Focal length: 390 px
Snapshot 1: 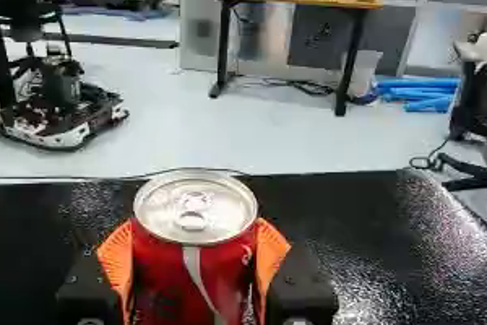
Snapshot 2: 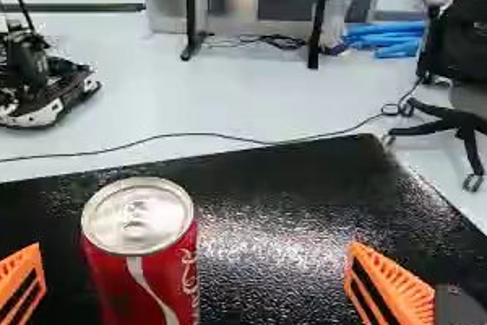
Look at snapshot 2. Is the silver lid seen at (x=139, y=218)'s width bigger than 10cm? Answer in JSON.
{"estimate": false}
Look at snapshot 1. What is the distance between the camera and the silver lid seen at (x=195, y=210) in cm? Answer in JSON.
{"estimate_cm": 16}
